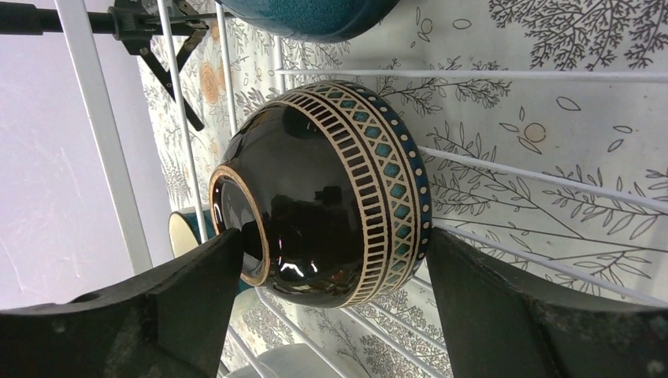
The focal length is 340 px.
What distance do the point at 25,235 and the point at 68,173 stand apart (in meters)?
0.10

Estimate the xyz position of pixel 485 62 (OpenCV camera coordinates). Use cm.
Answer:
(5.8, -5.1, 13.3)

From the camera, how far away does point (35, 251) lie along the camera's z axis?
0.50m

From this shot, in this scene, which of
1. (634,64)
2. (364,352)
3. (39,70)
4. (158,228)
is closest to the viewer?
(634,64)

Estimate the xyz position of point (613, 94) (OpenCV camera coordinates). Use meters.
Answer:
(0.088, -0.031, 0.107)

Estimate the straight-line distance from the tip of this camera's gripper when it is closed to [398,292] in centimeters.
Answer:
8.0

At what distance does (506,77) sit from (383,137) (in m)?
0.05

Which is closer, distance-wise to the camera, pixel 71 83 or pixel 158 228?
pixel 71 83

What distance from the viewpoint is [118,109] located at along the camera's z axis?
0.53 m

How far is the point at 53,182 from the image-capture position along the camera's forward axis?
49.7 cm

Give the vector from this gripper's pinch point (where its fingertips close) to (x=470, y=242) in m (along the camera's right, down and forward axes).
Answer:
(0.063, 0.005, 0.010)

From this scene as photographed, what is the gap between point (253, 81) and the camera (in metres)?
0.27

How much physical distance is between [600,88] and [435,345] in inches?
5.92

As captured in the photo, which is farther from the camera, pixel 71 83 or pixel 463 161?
pixel 71 83

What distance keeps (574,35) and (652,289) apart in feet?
0.29

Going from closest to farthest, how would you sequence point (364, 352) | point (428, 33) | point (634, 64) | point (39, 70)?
point (634, 64) < point (428, 33) < point (364, 352) < point (39, 70)

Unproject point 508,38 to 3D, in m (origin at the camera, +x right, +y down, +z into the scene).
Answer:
(0.063, -0.057, 0.125)

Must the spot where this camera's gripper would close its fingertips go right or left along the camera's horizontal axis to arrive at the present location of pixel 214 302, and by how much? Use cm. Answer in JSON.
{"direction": "left", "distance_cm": 4.0}

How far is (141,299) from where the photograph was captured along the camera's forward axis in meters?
0.07

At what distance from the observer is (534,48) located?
119mm

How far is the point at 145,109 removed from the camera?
0.55 metres

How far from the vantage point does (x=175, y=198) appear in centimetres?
52.9

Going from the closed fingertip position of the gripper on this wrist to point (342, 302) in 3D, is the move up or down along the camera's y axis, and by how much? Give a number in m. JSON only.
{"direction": "down", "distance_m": 0.025}

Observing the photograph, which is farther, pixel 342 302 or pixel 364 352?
pixel 364 352

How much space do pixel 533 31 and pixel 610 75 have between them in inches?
1.13

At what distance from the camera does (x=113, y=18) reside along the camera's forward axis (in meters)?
0.24
